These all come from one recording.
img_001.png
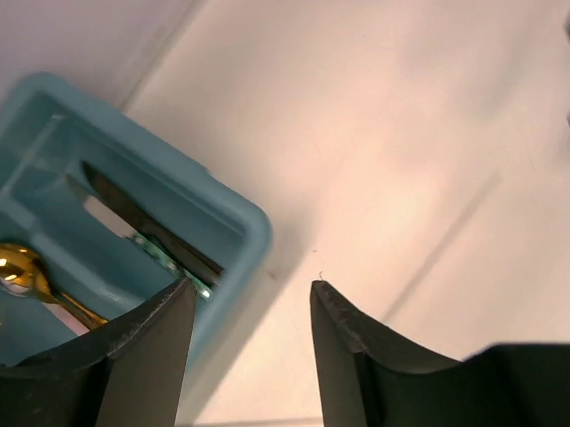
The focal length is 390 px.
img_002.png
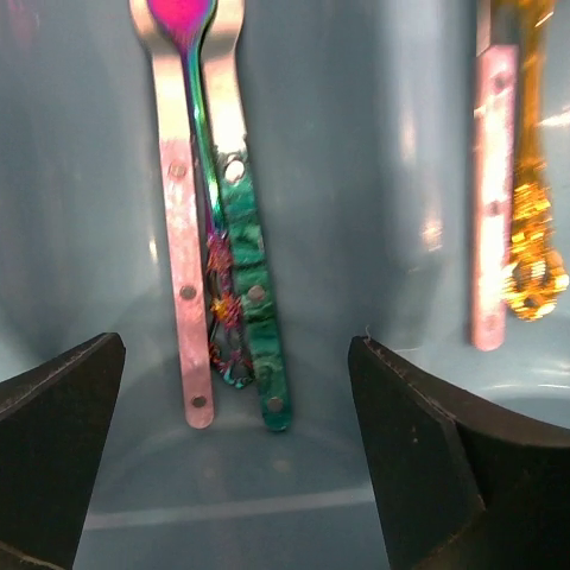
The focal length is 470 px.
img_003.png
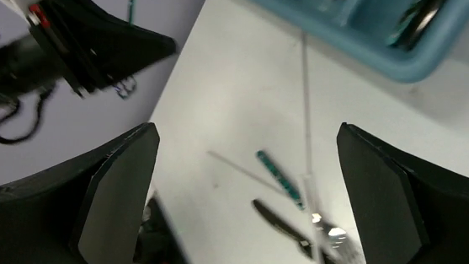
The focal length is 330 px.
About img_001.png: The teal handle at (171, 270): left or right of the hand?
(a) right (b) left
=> (b) left
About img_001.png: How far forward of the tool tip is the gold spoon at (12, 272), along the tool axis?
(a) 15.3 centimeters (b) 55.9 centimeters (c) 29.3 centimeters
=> (a) 15.3 centimeters
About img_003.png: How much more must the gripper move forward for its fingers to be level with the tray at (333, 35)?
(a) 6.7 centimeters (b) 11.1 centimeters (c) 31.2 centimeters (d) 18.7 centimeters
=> (d) 18.7 centimeters
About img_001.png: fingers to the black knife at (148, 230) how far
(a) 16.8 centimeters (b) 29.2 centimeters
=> (b) 29.2 centimeters
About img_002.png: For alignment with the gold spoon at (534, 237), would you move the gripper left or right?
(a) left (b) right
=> (b) right
